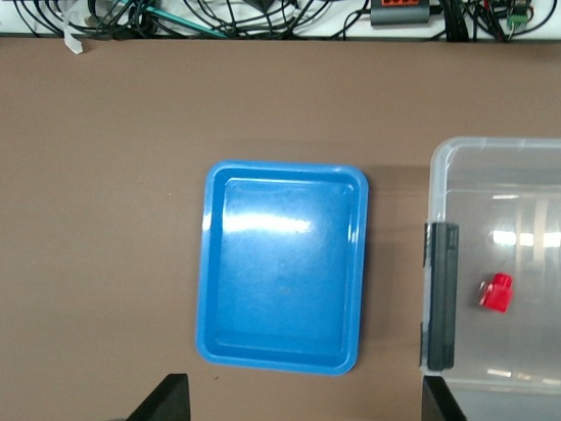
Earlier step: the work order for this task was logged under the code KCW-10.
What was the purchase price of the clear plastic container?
The photo cannot show that.
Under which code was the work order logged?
The work order was logged under the code KCW-10.
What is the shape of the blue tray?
It is rectangular with rounded corners.
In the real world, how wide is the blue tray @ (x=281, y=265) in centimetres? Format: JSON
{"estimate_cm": 26.6}
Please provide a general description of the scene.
A blue tray rests on a brown surface, with a clear plastic container to its right holding a small red object. A tangle of cables runs along the top of the view. Dark gripper fingers are partly visible at the bottom edge.
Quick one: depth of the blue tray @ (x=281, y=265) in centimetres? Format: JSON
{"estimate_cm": 66.6}
